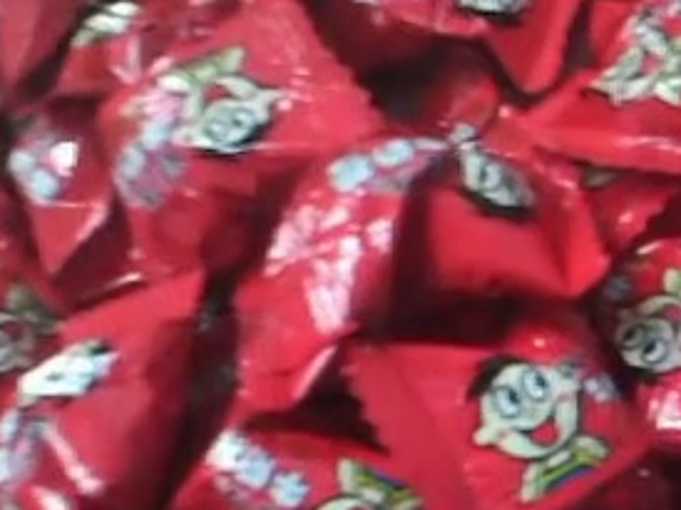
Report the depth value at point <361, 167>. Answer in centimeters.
Roughly 13.9 cm
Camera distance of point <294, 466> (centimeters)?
Roughly 14.4 cm
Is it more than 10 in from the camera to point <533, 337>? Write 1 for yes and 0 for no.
0
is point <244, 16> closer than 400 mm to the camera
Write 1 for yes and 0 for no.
1
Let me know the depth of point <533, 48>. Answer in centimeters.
Roughly 16.5 cm
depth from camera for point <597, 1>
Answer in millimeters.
Roughly 164 mm
